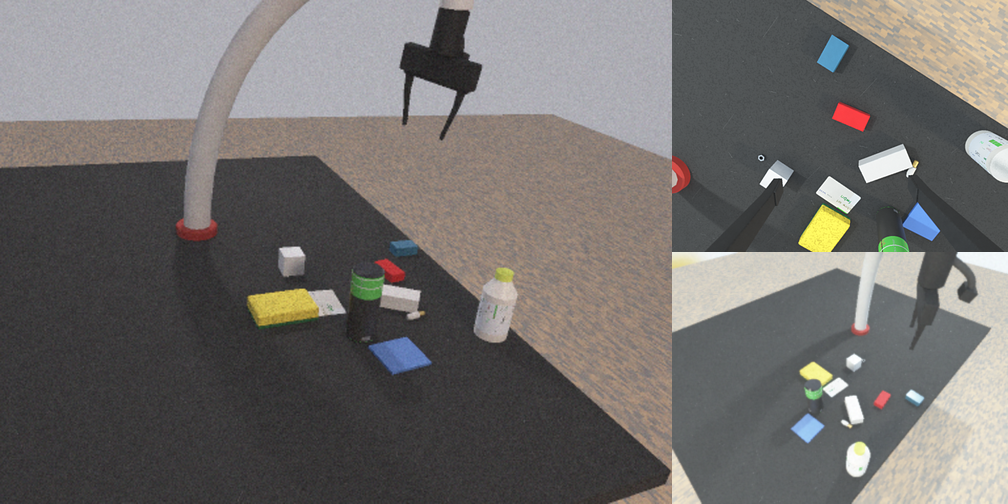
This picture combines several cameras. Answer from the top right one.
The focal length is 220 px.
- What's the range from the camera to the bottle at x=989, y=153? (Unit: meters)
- 0.348 meters.
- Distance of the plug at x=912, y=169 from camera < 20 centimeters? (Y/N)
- N.
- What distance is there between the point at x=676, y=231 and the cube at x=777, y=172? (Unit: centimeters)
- 36.7 centimeters.
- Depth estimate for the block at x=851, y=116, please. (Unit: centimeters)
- 41.3 centimeters.
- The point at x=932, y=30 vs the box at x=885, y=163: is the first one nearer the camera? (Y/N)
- N.
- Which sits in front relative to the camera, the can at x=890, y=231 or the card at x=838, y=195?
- The can.
